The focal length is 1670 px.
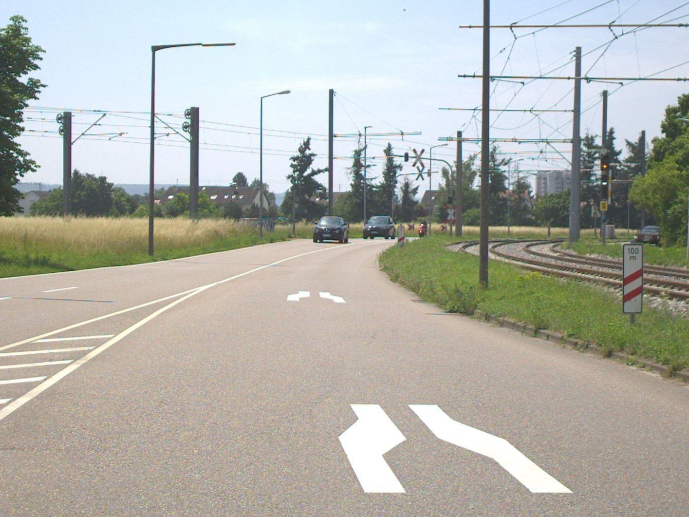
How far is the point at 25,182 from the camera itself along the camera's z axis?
53357 mm

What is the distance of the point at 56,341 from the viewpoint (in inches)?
877

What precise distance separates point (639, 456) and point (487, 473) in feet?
5.01

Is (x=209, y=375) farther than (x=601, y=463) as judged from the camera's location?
Yes

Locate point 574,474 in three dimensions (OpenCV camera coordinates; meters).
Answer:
(1.50, 1.40, 10.93)

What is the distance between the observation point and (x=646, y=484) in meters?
10.5

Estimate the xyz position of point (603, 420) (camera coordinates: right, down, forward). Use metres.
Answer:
(2.18, 1.36, 14.09)

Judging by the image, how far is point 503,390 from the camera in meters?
16.7

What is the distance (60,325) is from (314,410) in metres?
11.8

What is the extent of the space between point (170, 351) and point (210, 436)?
8.47 meters

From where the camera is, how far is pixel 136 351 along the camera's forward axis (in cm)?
2079

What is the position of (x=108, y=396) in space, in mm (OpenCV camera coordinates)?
(-2166, 1261, 15254)

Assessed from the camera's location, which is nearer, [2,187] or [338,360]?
[338,360]

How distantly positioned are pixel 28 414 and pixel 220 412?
5.26ft

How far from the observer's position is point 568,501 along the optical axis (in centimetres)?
971

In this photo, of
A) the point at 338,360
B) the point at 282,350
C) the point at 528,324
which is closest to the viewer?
the point at 338,360

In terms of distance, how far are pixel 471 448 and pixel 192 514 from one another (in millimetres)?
3496

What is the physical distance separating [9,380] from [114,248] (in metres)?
48.1

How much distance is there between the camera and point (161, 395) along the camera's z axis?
15.4m

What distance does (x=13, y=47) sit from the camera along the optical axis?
54.1 m

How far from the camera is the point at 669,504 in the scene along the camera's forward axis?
9753 millimetres

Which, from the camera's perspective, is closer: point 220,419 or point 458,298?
point 220,419

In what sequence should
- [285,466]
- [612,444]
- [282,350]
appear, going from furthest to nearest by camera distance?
[282,350] > [612,444] > [285,466]
